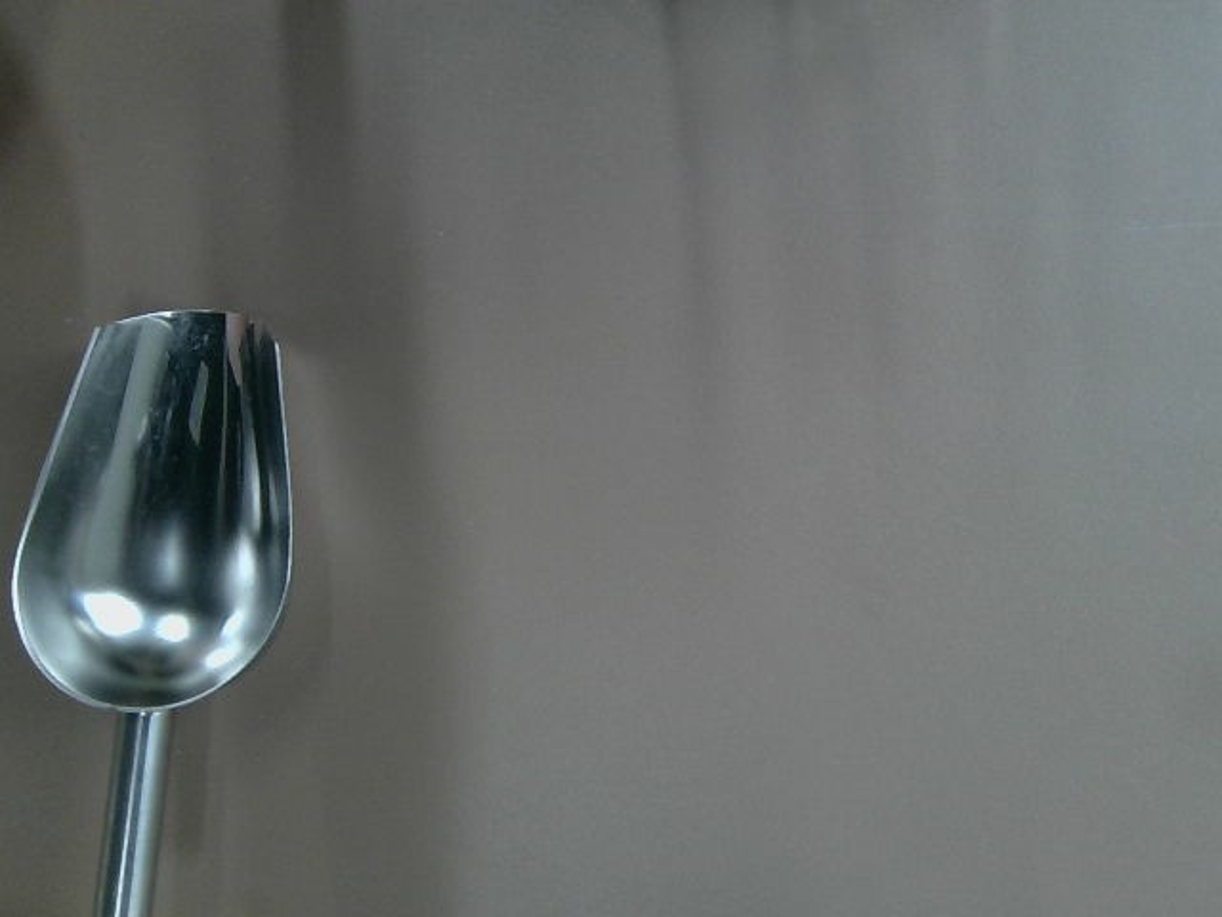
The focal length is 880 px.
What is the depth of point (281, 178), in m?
0.345
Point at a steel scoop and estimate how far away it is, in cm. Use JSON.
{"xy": [163, 516], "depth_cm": 31.1}
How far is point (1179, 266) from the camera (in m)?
0.344
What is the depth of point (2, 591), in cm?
34.9
